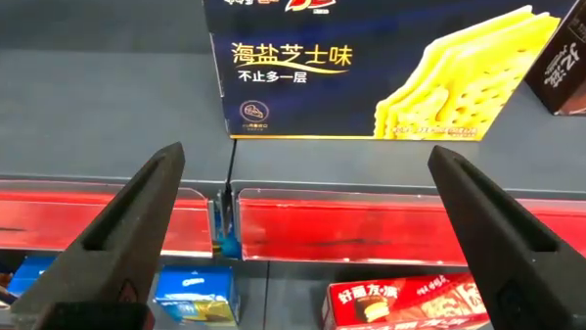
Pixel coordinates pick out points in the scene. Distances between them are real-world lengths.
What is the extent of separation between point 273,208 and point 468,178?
0.341ft

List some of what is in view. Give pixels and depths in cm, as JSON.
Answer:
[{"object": "box", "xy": [385, 56], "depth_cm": 16.1}]

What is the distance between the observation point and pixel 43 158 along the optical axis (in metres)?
0.20

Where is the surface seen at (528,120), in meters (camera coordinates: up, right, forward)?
(0.030, 0.161, 0.221)

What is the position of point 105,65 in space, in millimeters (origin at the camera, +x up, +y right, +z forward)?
(80, -150, 250)

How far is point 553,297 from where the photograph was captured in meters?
0.07

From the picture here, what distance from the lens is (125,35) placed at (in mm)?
273

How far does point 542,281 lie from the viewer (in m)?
0.07

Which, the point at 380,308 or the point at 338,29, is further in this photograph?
the point at 380,308

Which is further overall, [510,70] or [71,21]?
[71,21]

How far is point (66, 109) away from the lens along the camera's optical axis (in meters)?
0.22

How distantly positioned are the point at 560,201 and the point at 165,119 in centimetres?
24.8

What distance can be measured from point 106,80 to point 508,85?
0.27 meters

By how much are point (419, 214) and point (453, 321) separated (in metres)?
0.32

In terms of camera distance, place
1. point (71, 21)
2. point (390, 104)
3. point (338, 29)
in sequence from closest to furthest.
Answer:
1. point (338, 29)
2. point (390, 104)
3. point (71, 21)

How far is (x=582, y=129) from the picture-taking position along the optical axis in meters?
0.22

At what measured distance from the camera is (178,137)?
0.677ft

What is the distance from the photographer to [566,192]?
18.7 centimetres
